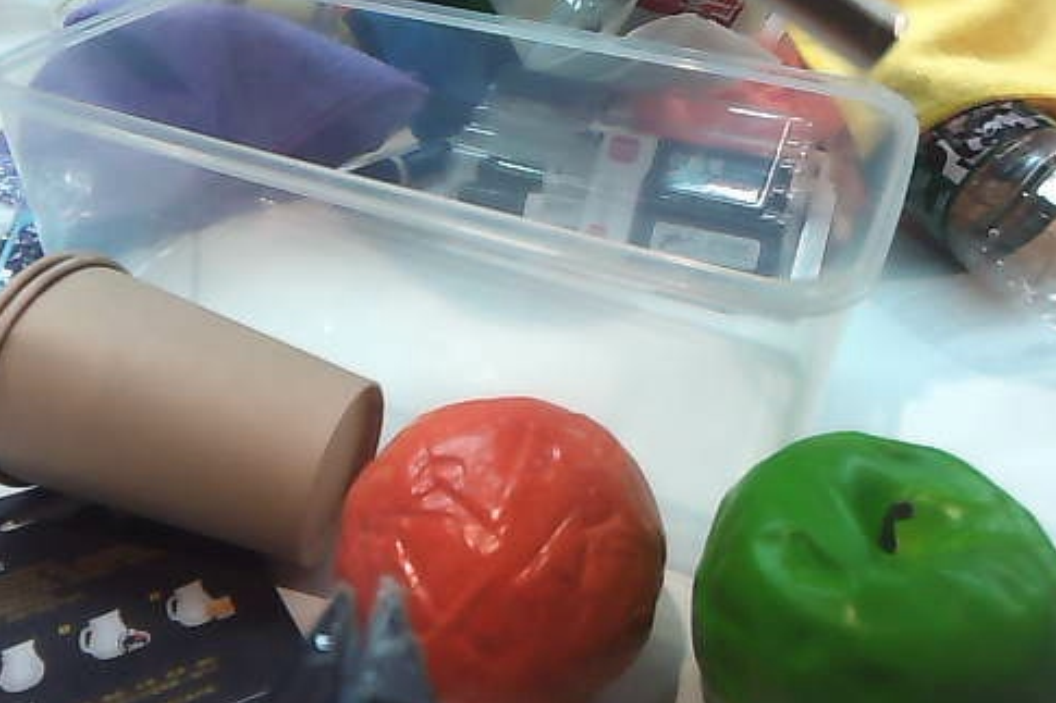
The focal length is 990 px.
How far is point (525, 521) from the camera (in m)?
0.21
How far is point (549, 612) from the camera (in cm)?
20.3
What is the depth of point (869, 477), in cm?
22.0
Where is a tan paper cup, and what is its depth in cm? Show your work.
Location: (105, 390)
Edge pixels: (120, 509), (211, 313)
Size in the image = sqrt((211 - 120)**2 + (509 - 313)**2) = 216 px
Real size ~ 5.8 cm
Depth = focal length * real size / size in the image = 990 * 5.8 / 216 = 26.6 cm
